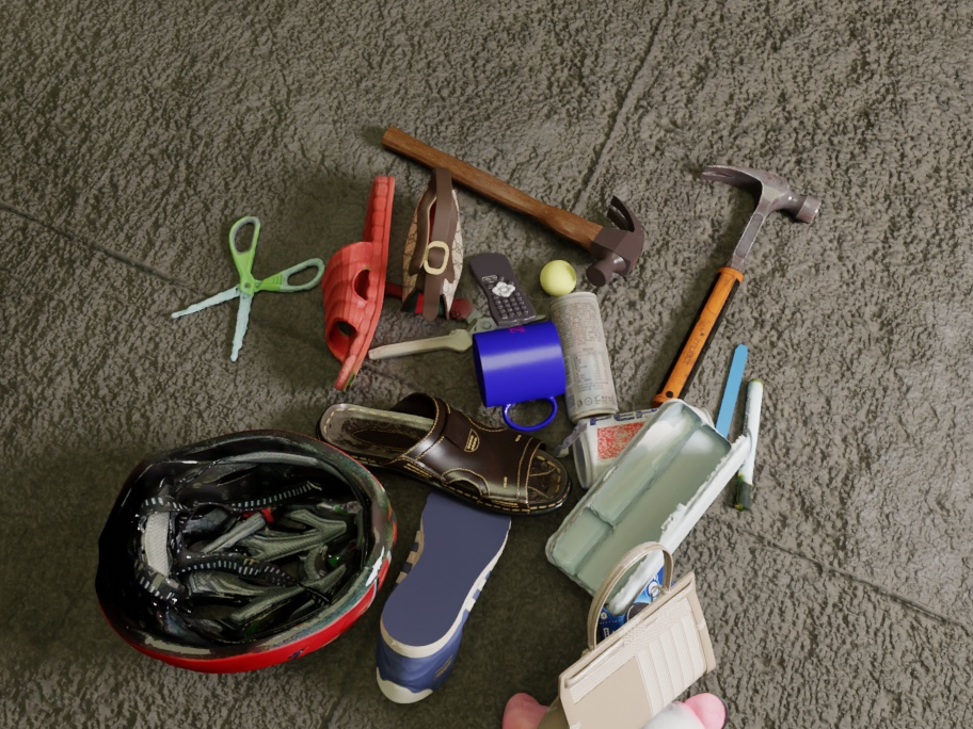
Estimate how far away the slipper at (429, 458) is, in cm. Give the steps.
Edges: (328, 406), (568, 495)
Real size parallel to the image plane ≈ 25.5 cm
Size in pixels = √((568 − 328)² + (495 − 406)²) = 256 px
Focal length ≈ 980 px
Depth = focal length × real size ÷ size in pixels = 980 × 25.5 ÷ 256 = 97.6 cm
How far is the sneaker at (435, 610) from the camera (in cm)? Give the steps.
Edges: (470, 506), (393, 702)
Real size parallel to the image plane ≈ 20.7 cm
Size in pixels = √((470 − 393)² + (702 − 506)²) = 211 px
Depth = focal length × real size ÷ size in pixels = 980 × 20.7 ÷ 211 = 96.1 cm
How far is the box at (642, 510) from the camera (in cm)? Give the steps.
Edges: (710, 420), (575, 582)
Real size parallel to the image plane ≈ 19.7 cm
Size in pixels = √((710 − 575)² + (582 − 420)²) = 211 px
Depth = focal length × real size ÷ size in pixels = 980 × 19.7 ÷ 211 = 91.5 cm
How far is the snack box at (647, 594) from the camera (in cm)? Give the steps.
Edges: (586, 623), (673, 558)
Real size parallel to the image plane ≈ 11.0 cm
Size in pixels = √((673 − 586)² + (623 − 558)²) = 109 px
Depth = focal length × real size ÷ size in pixels = 980 × 11.0 ÷ 109 = 98.9 cm
